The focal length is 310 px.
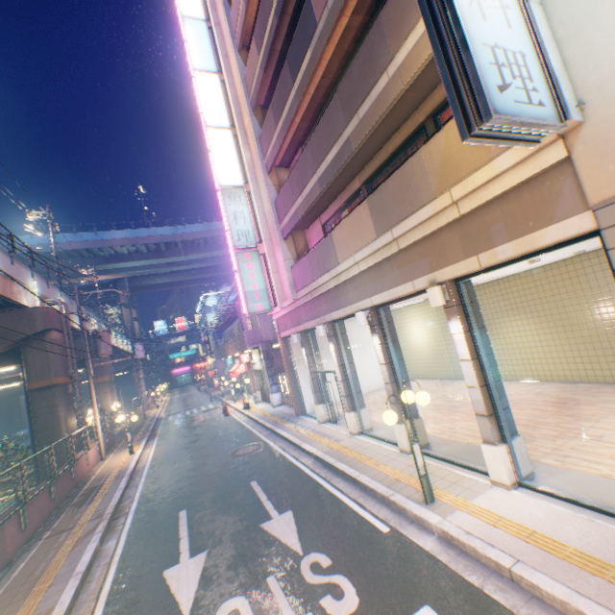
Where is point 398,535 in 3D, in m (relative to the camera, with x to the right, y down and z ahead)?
(1.69, 4.26, 5.74)

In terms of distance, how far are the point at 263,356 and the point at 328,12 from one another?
17305 millimetres

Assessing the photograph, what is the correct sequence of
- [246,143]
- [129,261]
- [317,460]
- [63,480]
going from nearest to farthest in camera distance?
[317,460] → [63,480] → [246,143] → [129,261]

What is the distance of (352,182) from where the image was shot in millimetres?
10594

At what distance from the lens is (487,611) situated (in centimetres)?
395

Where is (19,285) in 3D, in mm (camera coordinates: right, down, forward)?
(-15589, -1171, 16656)

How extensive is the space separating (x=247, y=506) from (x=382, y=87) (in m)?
10.8

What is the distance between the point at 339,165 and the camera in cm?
876

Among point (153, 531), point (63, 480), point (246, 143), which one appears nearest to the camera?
point (153, 531)

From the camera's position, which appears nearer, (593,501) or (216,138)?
(593,501)

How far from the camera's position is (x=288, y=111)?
36.0 ft

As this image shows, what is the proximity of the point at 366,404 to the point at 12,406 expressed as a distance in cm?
9523

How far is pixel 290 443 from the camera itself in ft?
41.4

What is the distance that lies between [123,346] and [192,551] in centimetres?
4794

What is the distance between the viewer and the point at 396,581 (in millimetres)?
4734

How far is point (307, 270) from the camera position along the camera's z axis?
1189cm

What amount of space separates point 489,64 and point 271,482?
1047 cm

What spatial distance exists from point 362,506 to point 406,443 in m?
2.35

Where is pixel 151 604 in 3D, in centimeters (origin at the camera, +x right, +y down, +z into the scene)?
(-280, 533, 551)

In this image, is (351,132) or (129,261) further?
(129,261)

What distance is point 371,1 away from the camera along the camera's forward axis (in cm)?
807

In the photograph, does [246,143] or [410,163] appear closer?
[410,163]

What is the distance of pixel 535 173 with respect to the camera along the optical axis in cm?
454
